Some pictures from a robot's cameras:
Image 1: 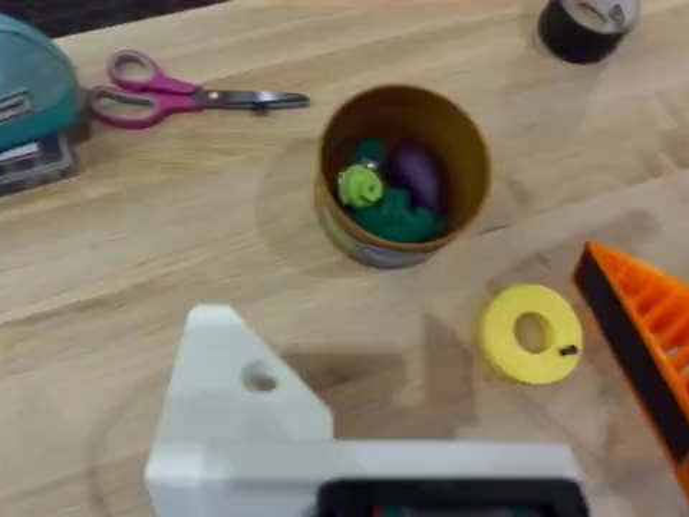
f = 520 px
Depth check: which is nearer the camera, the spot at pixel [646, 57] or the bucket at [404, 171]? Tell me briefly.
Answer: That would be the bucket at [404, 171].
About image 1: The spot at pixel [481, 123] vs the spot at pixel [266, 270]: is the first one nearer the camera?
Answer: No.
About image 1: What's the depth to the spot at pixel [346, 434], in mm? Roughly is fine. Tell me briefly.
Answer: About 445mm from the camera.
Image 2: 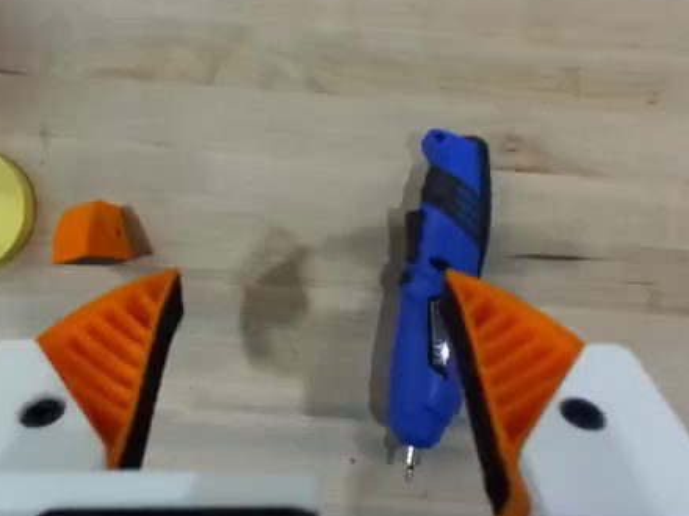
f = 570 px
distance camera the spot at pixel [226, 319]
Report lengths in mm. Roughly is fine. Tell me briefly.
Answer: I'd estimate 398mm.
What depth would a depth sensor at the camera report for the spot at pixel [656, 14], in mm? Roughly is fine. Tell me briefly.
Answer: 428mm, roughly.
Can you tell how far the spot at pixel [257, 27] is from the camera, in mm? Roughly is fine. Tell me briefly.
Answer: Depth: 404mm.
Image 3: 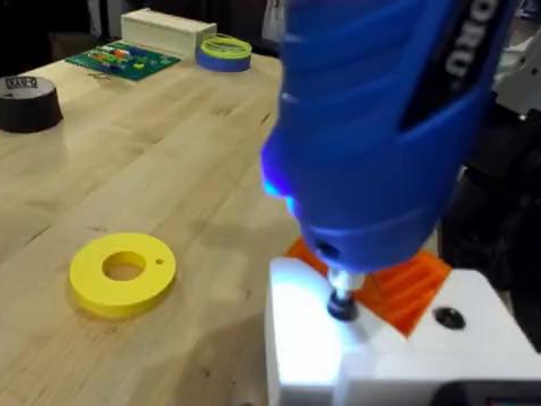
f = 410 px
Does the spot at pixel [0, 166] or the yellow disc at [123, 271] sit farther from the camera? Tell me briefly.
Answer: The spot at pixel [0, 166] is the more distant one.
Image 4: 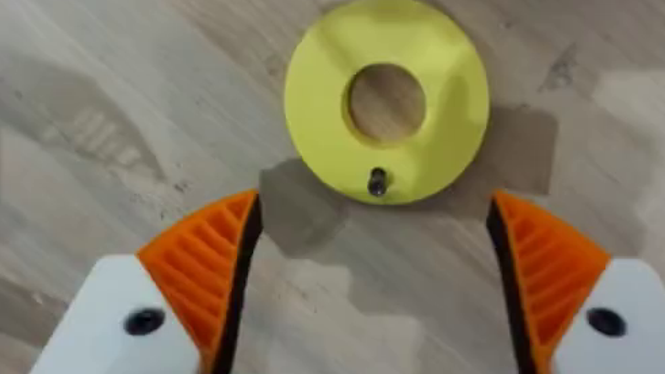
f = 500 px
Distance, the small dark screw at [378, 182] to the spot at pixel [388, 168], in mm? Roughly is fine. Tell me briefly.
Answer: It's about 10mm.
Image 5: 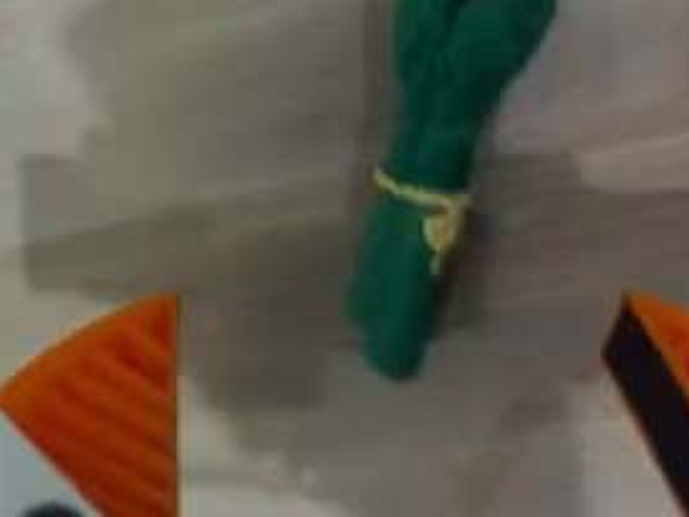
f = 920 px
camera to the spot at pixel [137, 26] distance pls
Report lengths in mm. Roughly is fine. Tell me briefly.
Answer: That's 217mm.
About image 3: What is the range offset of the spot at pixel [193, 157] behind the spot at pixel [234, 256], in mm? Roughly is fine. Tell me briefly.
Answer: The spot at pixel [193, 157] sits 147mm further back.
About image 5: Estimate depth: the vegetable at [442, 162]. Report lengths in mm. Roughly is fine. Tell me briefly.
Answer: 220mm from the camera.
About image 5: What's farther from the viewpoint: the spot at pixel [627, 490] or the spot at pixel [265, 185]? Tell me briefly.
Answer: The more distant is the spot at pixel [627, 490].
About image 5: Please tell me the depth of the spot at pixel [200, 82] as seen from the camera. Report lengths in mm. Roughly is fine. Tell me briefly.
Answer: I'd estimate 223mm.
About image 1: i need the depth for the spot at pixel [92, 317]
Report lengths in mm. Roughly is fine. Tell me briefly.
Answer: Around 461mm.
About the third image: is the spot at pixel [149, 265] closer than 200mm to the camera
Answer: No.
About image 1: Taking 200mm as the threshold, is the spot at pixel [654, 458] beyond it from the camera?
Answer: Yes.
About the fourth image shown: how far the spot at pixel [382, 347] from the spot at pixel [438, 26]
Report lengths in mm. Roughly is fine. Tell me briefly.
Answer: They're about 170mm apart.
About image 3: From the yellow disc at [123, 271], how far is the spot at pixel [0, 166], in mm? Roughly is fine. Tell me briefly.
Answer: It comes to 237mm.
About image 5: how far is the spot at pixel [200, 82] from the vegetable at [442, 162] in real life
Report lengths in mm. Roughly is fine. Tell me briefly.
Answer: 60mm
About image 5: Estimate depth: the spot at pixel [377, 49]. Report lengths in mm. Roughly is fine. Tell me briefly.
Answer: About 225mm.
